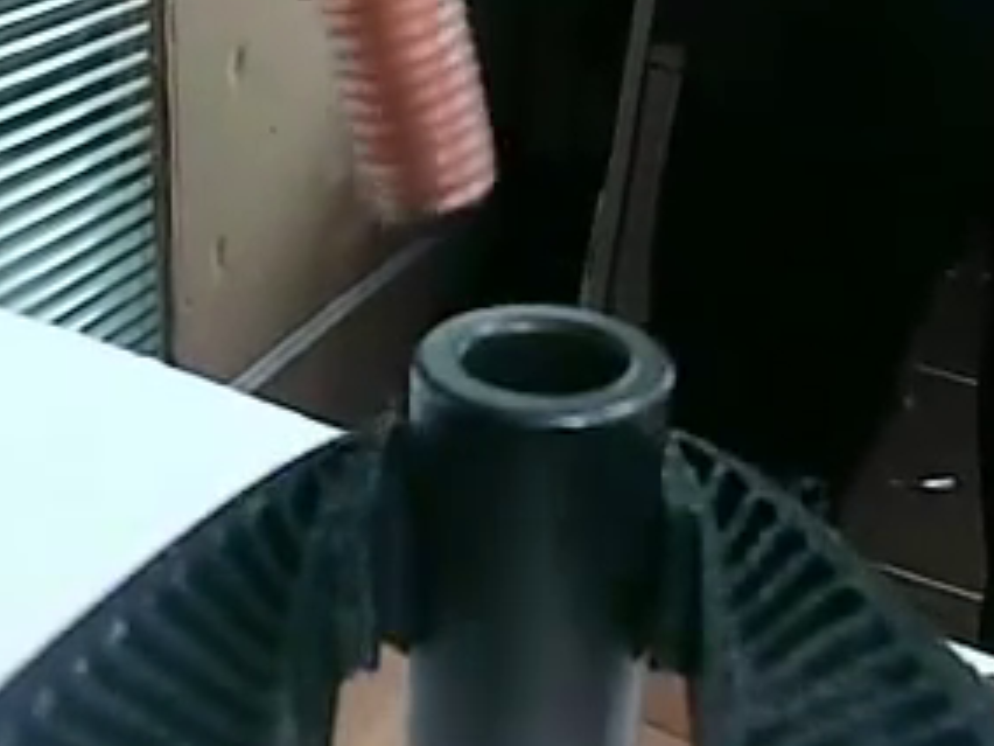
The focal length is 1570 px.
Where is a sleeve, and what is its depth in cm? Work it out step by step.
Pixel: (540, 450)
Opposite edges: (411, 567), (663, 567)
Span in the image = 663 - 411 = 252 px
Actual span: about 2.2 cm
Distance from the camera = focal length * actual span / span in the image = 1570 * 2.2 / 252 = 13.7 cm
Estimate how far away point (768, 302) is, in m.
0.899
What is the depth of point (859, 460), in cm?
99.7
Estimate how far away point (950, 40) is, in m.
0.774
